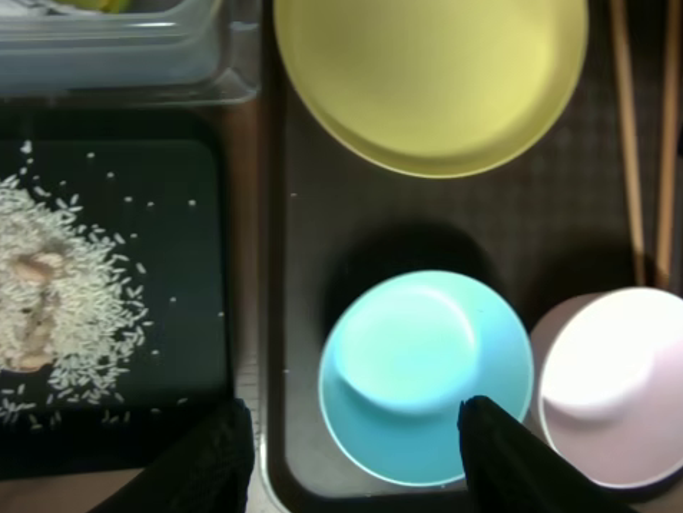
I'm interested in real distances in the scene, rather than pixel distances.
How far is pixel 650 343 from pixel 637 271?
0.048 metres

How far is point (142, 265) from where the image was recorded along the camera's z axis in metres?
0.274

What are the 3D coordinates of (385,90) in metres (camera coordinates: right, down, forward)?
(0.027, -0.101, 0.282)

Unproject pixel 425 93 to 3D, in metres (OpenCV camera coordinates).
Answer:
(0.052, -0.100, 0.286)

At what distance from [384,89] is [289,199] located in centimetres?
8.8

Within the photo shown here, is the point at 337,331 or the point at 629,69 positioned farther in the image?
the point at 629,69

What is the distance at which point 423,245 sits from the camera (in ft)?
0.963

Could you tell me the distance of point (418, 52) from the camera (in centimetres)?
28.4

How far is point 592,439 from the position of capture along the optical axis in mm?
290

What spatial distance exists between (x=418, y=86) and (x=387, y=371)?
178 mm

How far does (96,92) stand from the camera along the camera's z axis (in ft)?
0.859

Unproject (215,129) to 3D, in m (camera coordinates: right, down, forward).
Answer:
(-0.073, -0.074, 0.272)

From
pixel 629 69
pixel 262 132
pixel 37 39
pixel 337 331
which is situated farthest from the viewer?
pixel 629 69

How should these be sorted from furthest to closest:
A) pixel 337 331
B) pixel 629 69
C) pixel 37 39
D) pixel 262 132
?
pixel 629 69, pixel 262 132, pixel 337 331, pixel 37 39

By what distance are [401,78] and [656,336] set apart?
0.228 m

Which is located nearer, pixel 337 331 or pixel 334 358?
pixel 337 331

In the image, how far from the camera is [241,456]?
0.300ft

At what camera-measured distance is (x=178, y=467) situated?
6.8 cm

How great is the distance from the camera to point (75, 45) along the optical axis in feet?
0.577

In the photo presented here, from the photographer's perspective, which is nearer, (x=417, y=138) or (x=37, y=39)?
(x=37, y=39)

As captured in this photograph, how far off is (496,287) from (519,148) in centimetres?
8.9

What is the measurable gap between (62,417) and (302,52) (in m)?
0.257

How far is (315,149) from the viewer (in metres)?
0.281
